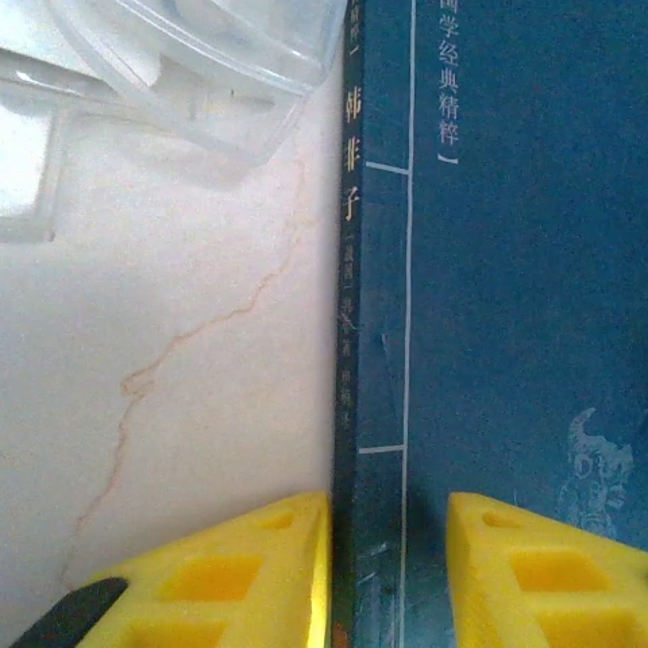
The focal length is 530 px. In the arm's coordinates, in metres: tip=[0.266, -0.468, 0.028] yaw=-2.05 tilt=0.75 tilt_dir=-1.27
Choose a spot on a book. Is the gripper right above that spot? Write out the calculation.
Book: at (574, 196)
Going straight down, the gripper lands at: (387, 520)
Gap right in the image ≈ 0.046 m
Gap up in the image ≈ 0.062 m
Image right, in the arm's axes = (cos(yaw), sin(yaw)) = (cos(-2.05), sin(-2.05)) = (-0.461, -0.887)
Image up, in the arm's axes = (-sin(yaw), cos(yaw)) = (0.887, -0.461)
Move = gap right * image right + gap up * image up = 0.046 * (-0.461, -0.887) + 0.062 * (0.887, -0.461) = (0.034, -0.069) m
Goal = tip + move = (0.266, -0.468) + (0.034, -0.069) = (0.300, -0.537) m
Length of the move = sqrt(0.034^2 + (-0.069)^2) = 0.077 m
Lined up (within 0.02 m)? 0.077 >= 0.02, so no
